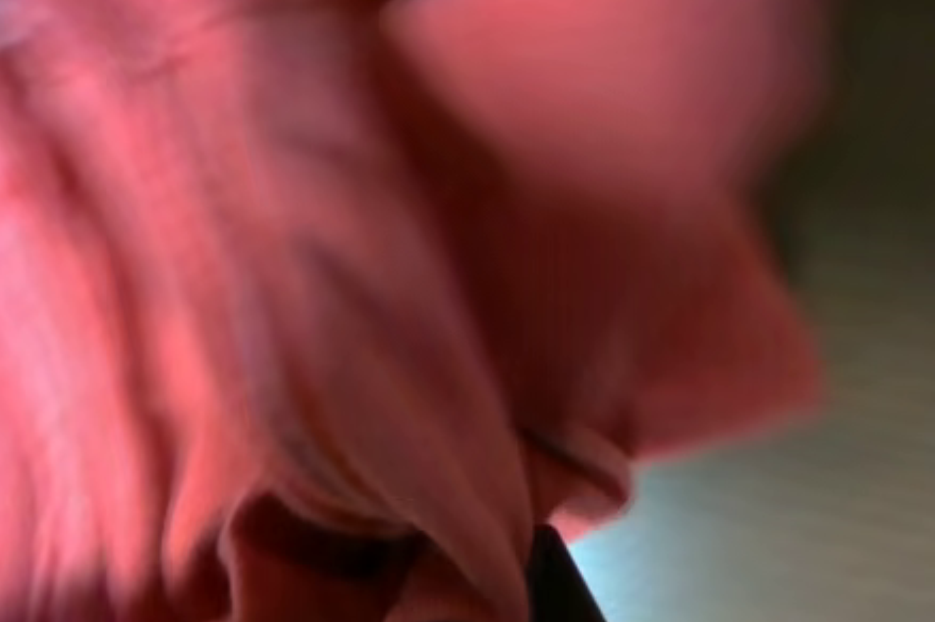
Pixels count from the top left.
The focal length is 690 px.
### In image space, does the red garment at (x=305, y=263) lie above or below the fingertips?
above

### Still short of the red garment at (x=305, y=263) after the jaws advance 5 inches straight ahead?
nope

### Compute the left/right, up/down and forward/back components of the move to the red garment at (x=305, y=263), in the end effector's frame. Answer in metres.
left by 0.04; up by 0.03; forward by 0.05

